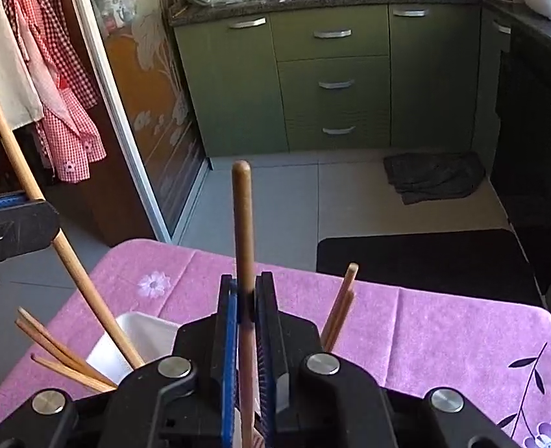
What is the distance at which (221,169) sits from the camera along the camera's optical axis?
1.98 meters

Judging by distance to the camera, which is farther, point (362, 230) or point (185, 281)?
point (362, 230)

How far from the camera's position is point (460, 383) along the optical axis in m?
0.34

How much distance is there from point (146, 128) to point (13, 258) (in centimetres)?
101.0

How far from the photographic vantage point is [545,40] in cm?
86.1

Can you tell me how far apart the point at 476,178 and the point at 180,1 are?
60.25 inches

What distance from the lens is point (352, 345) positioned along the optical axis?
39.0 cm

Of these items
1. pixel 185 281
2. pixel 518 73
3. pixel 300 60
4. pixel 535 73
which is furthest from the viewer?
pixel 300 60

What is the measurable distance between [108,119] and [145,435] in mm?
1247

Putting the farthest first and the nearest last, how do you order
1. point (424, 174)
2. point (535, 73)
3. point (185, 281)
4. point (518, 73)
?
point (424, 174) > point (518, 73) > point (535, 73) > point (185, 281)

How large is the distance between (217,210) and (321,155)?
1.941 feet

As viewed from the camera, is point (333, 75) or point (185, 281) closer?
point (185, 281)

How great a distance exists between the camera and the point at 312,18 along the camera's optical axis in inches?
55.50

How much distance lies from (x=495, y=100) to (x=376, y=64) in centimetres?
51.6

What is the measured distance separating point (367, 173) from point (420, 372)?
5.037 feet

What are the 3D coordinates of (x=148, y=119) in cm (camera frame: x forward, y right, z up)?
(135.4, -45.3, 37.5)

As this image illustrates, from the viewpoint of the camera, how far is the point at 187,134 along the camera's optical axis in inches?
68.90

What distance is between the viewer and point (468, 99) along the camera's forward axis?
1.57m

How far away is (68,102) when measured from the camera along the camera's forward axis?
103.9cm

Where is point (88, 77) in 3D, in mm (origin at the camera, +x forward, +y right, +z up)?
(1058, -562, 439)

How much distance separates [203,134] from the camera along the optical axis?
183.2cm

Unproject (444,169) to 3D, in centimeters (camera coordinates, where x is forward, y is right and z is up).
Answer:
(171.7, 78.4, 23.6)

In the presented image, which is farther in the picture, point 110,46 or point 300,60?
point 300,60
